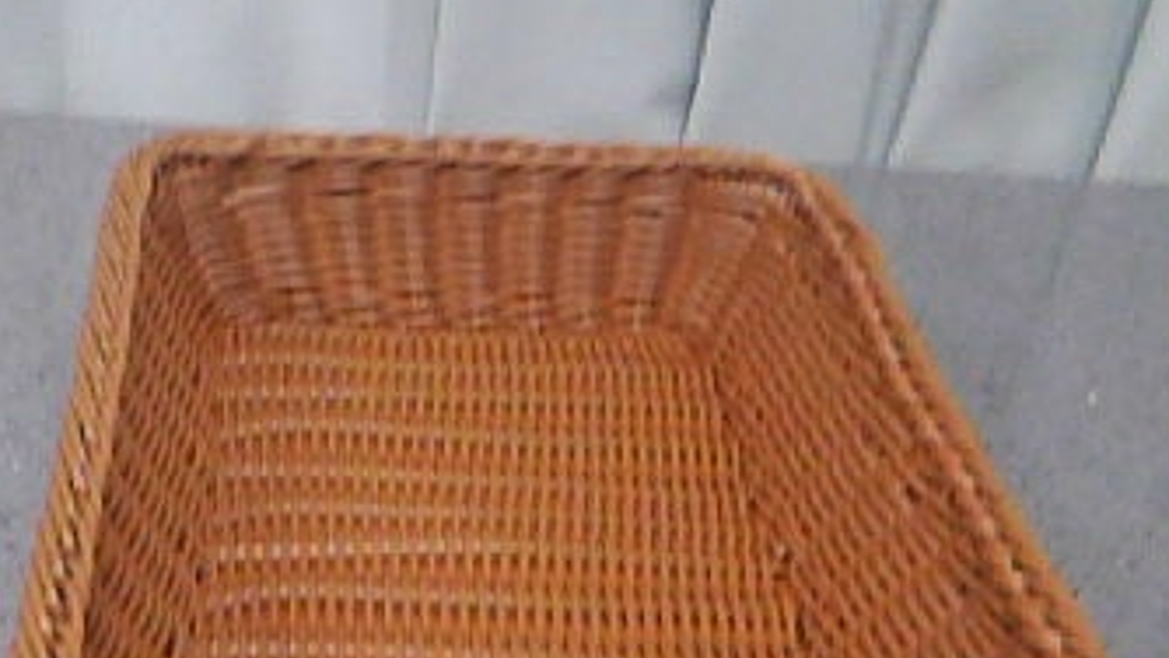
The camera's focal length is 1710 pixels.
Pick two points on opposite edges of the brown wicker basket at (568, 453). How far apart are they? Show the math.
Real size ≈ 24.1 cm
Opposite edges: (40, 528), (1043, 563)
Size in pixels = √((1043 − 40)² + (563 − 528)²) = 1004 px
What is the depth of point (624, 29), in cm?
73.6
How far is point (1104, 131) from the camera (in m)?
0.778
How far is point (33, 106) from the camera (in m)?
0.756
